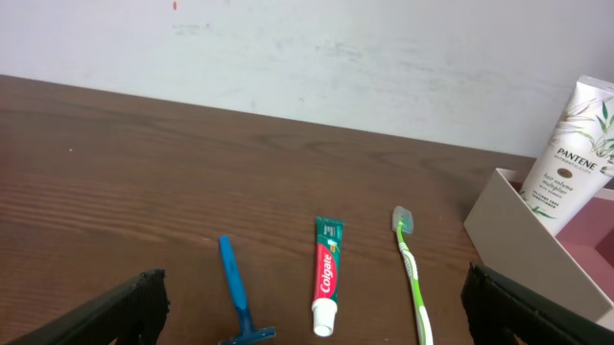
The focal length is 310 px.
To group a napkin with the toothbrush handle seen at (x=418, y=302), which side of the photo, right or left, should it be placed on? Answer in JSON.
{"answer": "right"}

To move the toothbrush handle seen at (x=418, y=302) toward the middle of the image, do I slide it left or right? Answer in JSON.
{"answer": "left"}

If the photo were rotated 90 degrees clockwise, which would be further left: the toothbrush handle seen at (x=418, y=302) or the red-and-teal toothpaste tube seen at (x=329, y=226)? Answer in JSON.
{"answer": "the toothbrush handle"}

